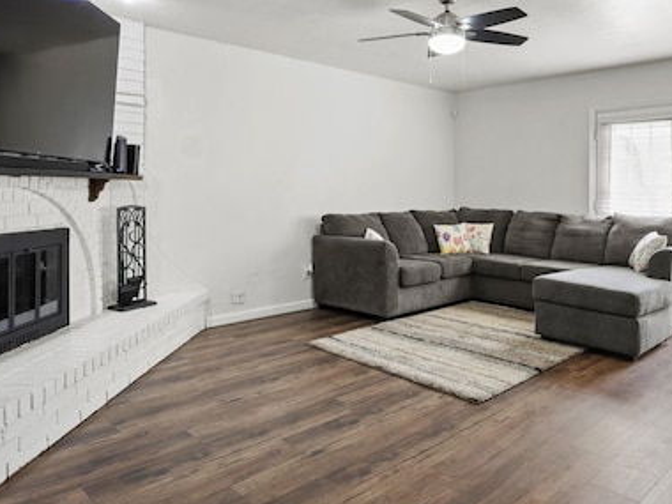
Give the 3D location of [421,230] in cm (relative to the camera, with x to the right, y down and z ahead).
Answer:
(96, -25, 582)

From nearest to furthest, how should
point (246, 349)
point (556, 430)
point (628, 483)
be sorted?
point (628, 483) < point (556, 430) < point (246, 349)

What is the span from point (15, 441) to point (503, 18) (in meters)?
3.15

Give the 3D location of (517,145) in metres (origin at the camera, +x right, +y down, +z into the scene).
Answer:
(2.16, -1.27, 6.10)

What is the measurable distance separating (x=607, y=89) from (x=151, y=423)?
202 inches

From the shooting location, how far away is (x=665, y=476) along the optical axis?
7.16 ft

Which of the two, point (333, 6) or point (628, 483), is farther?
point (333, 6)

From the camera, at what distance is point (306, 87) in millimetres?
5180

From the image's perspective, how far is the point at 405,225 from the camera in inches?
223

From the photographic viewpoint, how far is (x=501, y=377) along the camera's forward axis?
130 inches

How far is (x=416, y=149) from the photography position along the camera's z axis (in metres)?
6.34

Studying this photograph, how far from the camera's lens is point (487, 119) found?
20.9ft

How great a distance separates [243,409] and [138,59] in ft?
9.05

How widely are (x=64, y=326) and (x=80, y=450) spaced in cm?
107

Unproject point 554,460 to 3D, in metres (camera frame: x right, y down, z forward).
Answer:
(0.95, 0.90, 2.34)

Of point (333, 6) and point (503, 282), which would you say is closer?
point (333, 6)

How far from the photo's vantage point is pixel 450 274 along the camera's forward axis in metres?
5.21

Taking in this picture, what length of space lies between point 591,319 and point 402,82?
11.5 feet

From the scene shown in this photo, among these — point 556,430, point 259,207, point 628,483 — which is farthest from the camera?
point 259,207

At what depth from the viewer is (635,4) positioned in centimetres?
335

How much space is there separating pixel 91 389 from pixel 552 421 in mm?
2362

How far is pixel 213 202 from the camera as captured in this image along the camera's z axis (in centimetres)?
465

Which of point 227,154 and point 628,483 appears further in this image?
point 227,154
